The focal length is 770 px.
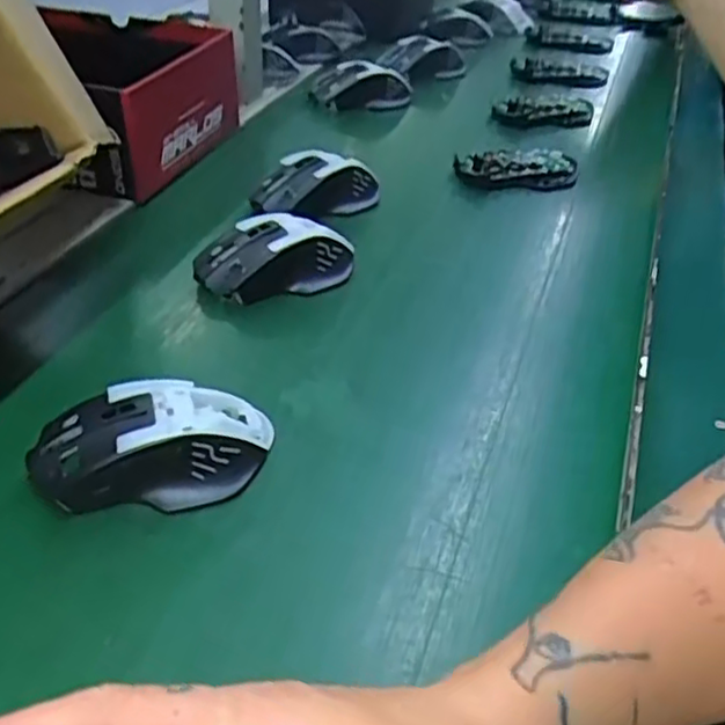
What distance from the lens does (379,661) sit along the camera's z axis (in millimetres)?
317

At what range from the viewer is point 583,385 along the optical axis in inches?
19.02

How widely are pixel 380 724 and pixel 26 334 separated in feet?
1.380

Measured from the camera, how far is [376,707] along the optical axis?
21.3 cm

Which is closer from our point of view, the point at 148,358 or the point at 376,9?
the point at 148,358

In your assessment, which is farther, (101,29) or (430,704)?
(101,29)

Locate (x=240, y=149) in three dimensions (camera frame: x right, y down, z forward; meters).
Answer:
(-0.118, -0.205, 0.744)

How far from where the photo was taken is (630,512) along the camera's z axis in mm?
400

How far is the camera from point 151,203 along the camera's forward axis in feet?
2.061

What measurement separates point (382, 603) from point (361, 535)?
0.121 ft

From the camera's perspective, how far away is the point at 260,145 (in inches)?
30.57

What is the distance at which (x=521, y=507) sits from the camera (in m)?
0.384

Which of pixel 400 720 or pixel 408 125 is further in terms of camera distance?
pixel 408 125

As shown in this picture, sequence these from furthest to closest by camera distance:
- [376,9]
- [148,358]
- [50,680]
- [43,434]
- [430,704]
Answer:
1. [376,9]
2. [148,358]
3. [43,434]
4. [50,680]
5. [430,704]

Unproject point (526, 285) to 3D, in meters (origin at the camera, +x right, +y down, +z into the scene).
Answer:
(0.118, -0.055, 0.553)

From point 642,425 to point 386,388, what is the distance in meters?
0.150

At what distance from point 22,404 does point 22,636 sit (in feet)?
0.508

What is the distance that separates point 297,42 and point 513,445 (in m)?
0.651

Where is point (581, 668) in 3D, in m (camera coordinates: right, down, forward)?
(0.069, 0.096, 0.242)

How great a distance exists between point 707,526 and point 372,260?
328 millimetres

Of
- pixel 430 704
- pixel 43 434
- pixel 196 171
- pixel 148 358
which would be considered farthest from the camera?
pixel 196 171

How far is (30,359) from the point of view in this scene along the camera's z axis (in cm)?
53.0

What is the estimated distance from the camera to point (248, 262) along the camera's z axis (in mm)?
504
